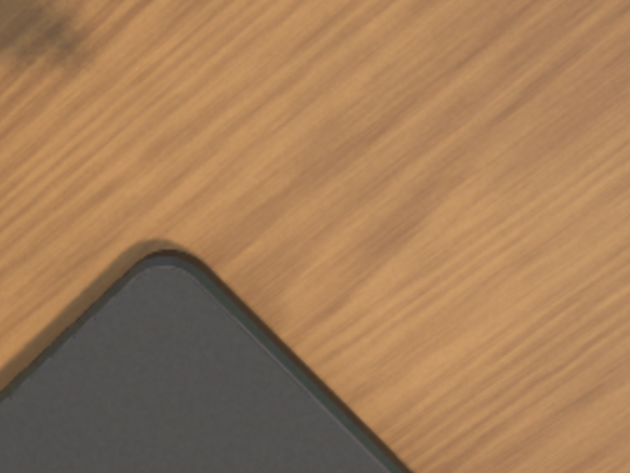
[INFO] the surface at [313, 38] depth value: 22.6 cm
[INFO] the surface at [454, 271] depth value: 23.6 cm
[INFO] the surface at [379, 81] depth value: 22.7 cm
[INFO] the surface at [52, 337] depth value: 24.6 cm
